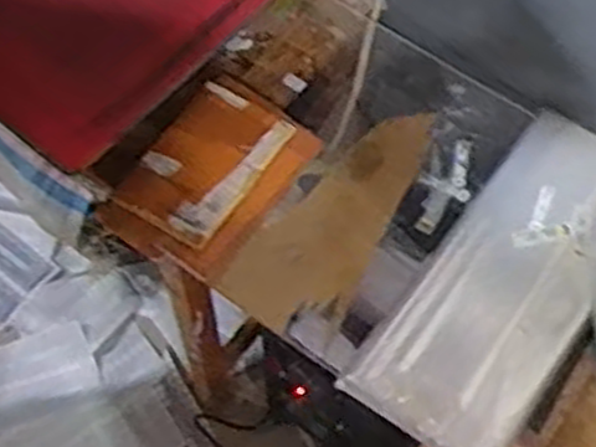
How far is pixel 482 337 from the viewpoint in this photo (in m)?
0.845

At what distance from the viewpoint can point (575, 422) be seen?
2.720 feet

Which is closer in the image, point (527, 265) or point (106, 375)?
point (527, 265)

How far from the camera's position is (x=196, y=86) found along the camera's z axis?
96.1cm

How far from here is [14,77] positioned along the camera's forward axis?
46.37 inches

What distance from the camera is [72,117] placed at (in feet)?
4.068

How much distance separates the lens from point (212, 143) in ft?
3.048

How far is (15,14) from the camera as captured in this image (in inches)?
42.26

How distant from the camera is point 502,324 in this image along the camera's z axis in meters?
0.849

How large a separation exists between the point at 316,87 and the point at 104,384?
34.02 inches

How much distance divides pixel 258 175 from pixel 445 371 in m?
0.264

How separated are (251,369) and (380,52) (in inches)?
29.62

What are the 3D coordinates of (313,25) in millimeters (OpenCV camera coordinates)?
(17, -218, 1033)

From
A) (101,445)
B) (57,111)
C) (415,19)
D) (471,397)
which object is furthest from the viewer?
(101,445)

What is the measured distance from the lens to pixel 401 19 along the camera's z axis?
1.029m

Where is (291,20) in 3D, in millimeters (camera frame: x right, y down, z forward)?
(-7, -221, 1026)

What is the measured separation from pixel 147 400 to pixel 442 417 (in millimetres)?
891

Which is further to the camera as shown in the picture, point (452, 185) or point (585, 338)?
point (452, 185)

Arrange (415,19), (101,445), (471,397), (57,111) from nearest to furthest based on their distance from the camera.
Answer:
(471,397), (415,19), (57,111), (101,445)

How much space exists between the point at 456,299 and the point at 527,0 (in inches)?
11.78

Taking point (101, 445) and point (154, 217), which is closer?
point (154, 217)

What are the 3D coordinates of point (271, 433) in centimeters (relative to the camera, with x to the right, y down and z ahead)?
(-4.3, 34.4, 155.0)

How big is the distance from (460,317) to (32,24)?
1.956 feet
